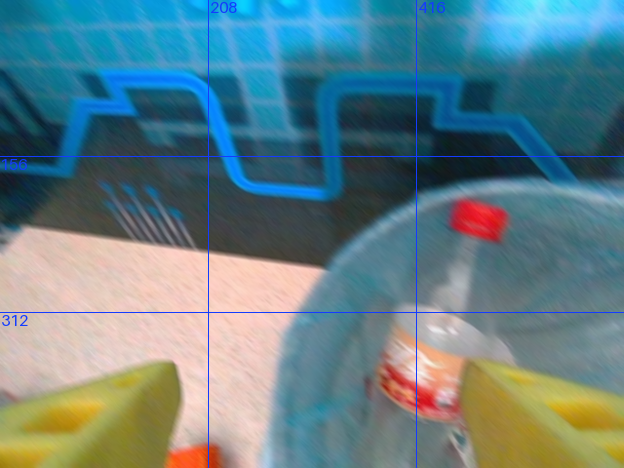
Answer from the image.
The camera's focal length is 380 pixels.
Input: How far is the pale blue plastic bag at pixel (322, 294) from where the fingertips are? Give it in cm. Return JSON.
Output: {"result_cm": 10.9}
